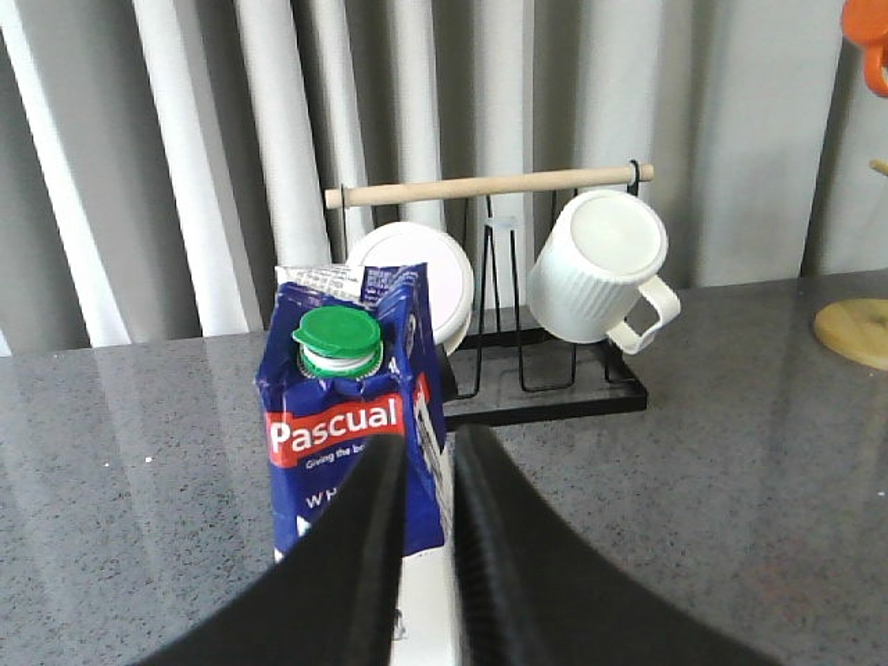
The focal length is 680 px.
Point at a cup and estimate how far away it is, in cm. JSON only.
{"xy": [602, 255], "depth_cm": 44.6}
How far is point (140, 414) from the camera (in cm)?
55.9
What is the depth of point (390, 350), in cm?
25.0
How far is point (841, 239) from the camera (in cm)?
72.2
